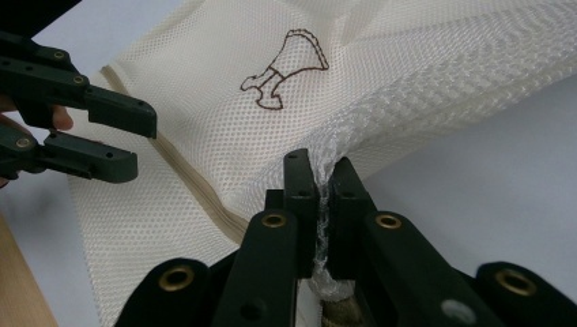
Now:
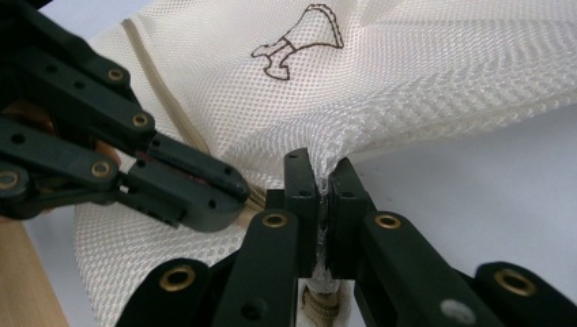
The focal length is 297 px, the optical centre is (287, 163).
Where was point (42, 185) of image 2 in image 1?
moved
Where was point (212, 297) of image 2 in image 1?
on the gripper
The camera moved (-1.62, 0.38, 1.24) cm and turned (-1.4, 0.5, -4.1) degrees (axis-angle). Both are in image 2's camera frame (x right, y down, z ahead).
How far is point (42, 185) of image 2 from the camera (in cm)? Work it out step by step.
In image 1: it moved, so can't triangulate
Depth: about 9.1 cm
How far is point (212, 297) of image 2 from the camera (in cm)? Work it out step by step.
In image 1: it moves with the camera, so can't triangulate
Depth: about 5.7 cm
